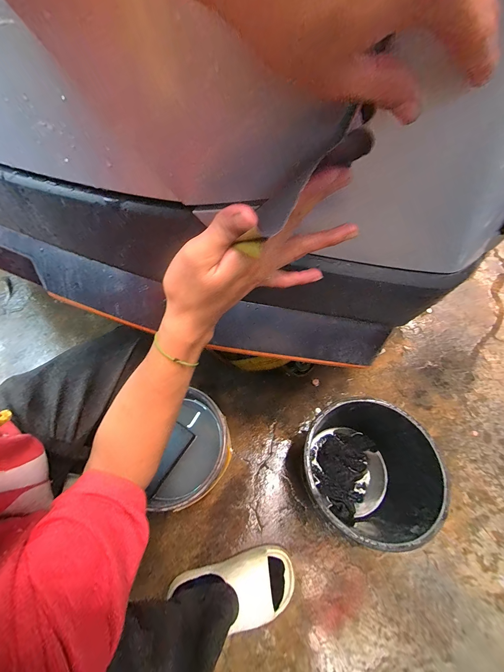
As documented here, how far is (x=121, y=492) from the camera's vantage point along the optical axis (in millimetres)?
271

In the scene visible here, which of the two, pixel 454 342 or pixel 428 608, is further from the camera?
pixel 454 342

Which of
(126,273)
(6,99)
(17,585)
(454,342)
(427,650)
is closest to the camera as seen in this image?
(17,585)

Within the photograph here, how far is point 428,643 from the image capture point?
525 millimetres

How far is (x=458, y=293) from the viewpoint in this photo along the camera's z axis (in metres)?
0.978

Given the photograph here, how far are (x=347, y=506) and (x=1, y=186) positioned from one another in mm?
825

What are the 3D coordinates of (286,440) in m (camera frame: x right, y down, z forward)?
(0.096, 0.289, 0.727)

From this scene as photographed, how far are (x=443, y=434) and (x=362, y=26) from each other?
90.8 cm

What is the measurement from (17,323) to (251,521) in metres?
0.974

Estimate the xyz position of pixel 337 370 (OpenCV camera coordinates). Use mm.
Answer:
(263, 106, 815)

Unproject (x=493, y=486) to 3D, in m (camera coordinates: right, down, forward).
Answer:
(0.626, 0.391, 0.683)

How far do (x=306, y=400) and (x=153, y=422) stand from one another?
584 millimetres

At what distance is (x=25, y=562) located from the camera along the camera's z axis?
20.8 centimetres

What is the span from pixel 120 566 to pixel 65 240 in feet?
1.150

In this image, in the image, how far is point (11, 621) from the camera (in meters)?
0.181

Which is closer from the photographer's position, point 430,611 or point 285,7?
point 285,7

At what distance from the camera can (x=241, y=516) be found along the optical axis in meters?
0.652

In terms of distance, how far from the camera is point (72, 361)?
0.506 m

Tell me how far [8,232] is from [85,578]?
0.403 m

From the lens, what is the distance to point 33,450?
356mm

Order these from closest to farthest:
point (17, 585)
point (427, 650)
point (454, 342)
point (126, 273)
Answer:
point (17, 585)
point (126, 273)
point (427, 650)
point (454, 342)

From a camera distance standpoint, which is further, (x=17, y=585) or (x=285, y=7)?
(x=17, y=585)

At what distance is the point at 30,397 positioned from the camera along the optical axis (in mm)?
462
